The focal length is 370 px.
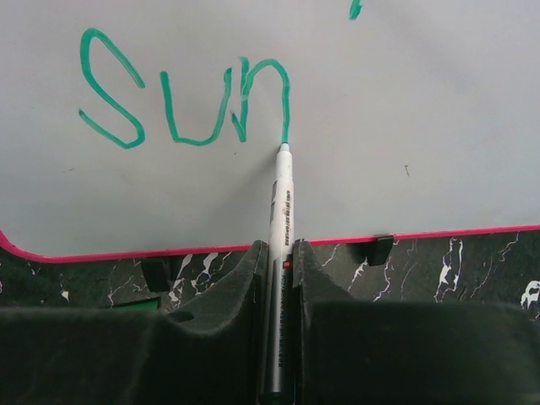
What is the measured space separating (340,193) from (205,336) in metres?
0.187

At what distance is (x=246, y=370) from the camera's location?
7.8 cm

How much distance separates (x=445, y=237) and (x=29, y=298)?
1.040 ft

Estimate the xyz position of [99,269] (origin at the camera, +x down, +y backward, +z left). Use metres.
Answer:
(0.047, -0.264, 0.118)

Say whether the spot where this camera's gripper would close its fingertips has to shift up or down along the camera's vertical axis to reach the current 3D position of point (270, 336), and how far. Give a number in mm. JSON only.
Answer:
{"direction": "down", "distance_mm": 20}

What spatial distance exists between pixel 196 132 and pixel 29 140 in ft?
0.241

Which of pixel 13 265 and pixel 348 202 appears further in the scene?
pixel 13 265

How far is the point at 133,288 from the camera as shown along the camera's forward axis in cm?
26.5

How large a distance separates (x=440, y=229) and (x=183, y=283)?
19.5cm

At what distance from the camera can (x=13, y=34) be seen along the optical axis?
14.1 centimetres

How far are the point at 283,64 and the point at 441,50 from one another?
0.241ft

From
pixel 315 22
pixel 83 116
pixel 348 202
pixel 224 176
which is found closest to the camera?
pixel 315 22

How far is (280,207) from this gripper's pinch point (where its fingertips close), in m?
0.018

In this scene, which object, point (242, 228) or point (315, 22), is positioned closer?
point (315, 22)

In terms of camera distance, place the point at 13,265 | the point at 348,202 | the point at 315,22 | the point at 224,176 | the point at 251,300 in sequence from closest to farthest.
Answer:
1. the point at 251,300
2. the point at 315,22
3. the point at 224,176
4. the point at 348,202
5. the point at 13,265

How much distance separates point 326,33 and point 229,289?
114 mm

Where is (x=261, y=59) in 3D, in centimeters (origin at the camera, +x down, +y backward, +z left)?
(-6.1, -15.7, 0.3)

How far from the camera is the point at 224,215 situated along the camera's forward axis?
226mm

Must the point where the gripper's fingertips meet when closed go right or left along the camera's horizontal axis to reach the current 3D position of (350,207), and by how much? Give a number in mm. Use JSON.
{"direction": "right", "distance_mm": 48}

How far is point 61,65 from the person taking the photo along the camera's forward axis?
0.494ft

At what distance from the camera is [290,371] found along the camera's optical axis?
9.7 cm

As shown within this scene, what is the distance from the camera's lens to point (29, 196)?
0.645 ft

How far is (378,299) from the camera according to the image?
0.288 m

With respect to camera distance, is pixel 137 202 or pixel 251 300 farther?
pixel 137 202

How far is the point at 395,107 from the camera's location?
0.597 ft

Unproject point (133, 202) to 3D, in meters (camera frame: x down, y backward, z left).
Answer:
(0.000, -0.209, 0.075)

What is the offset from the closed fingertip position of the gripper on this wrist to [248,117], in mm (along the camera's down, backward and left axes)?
(-60, -29, 15)
